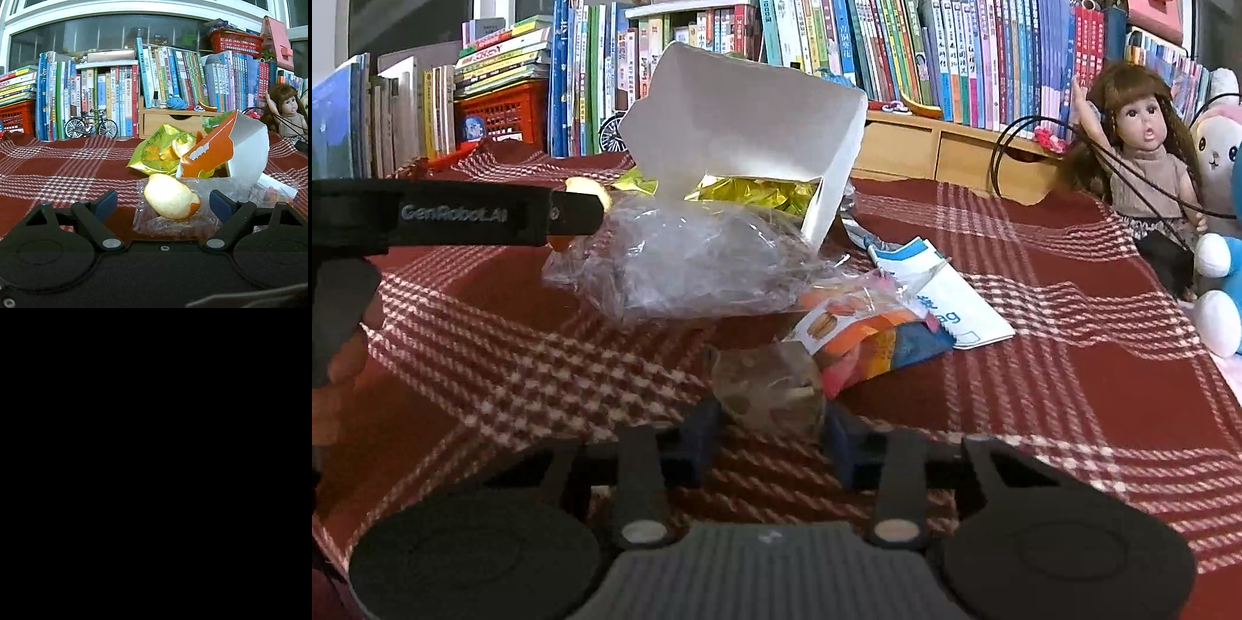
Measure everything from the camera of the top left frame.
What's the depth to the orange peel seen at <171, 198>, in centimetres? 16.5 centimetres
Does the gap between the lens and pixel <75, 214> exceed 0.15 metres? no
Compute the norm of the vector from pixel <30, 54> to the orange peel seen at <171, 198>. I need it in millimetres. 982 millimetres
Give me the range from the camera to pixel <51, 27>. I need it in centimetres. 57.8 centimetres
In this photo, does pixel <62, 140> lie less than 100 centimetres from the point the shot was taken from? yes
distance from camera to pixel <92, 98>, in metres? 0.526 metres
